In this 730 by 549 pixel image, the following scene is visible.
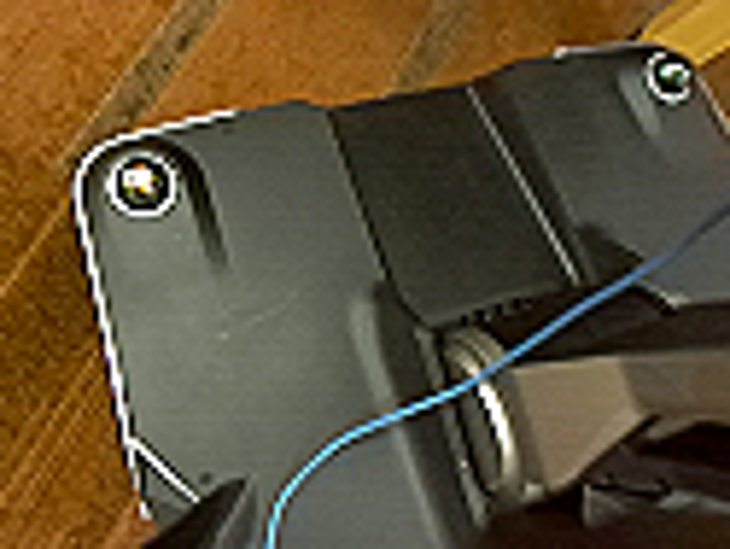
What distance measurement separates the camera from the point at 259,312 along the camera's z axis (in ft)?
1.361

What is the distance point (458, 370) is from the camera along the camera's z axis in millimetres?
392

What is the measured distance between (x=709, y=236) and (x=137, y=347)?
0.540m

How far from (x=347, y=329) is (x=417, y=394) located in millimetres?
73

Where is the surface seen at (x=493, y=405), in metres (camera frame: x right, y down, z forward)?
(0.087, 0.090, 0.367)

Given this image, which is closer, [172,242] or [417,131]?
[172,242]

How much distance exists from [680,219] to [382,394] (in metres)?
0.355

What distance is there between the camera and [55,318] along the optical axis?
0.633m

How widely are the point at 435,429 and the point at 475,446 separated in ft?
0.104

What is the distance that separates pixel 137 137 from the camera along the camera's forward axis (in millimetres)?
431

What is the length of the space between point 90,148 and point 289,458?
0.517 meters

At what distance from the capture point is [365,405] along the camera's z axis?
0.404 metres

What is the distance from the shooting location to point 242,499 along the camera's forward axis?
10.8 cm

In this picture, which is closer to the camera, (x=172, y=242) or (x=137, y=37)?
(x=172, y=242)

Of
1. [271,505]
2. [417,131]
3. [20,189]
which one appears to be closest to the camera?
[271,505]

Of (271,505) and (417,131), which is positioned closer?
(271,505)

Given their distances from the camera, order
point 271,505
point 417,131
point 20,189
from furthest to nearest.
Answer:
point 20,189, point 417,131, point 271,505

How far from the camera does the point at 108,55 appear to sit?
0.702m

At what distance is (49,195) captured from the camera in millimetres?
653

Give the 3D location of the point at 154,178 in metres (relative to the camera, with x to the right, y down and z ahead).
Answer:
(-0.171, -0.079, 0.422)

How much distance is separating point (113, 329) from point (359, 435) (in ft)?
0.661

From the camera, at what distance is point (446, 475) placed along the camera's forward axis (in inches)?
15.28

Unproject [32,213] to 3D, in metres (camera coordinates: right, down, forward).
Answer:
(-0.420, -0.078, 0.644)
